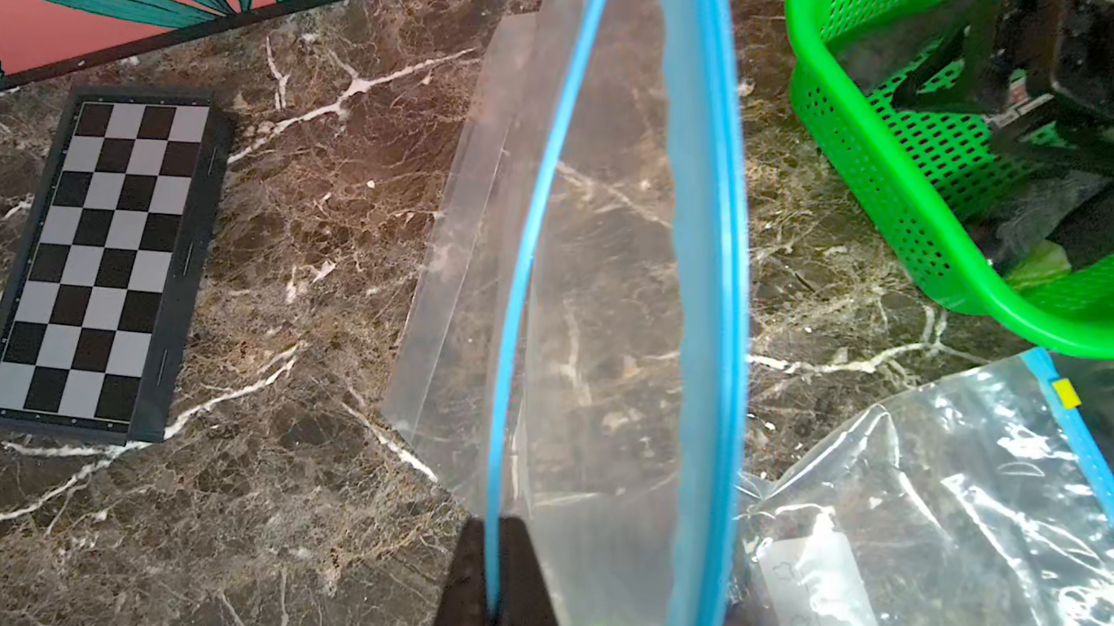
* **the chessboard est. width:** 13.2 centimetres
* **the chessboard length:** 24.4 centimetres
* **the chessboard camera range:** 37.9 centimetres
